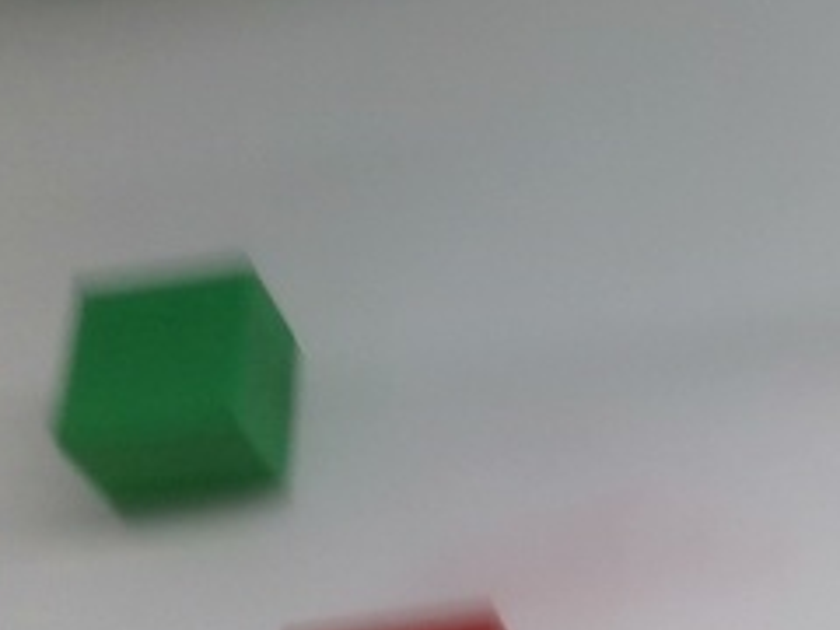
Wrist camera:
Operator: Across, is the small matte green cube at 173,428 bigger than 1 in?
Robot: yep
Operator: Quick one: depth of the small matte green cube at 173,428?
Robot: 44 cm
